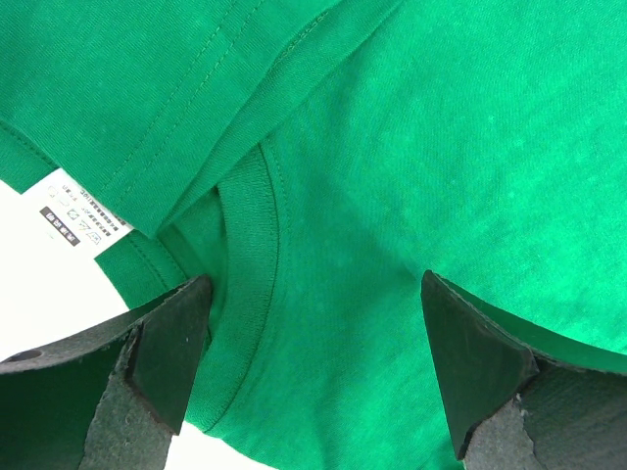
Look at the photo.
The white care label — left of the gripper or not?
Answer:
yes
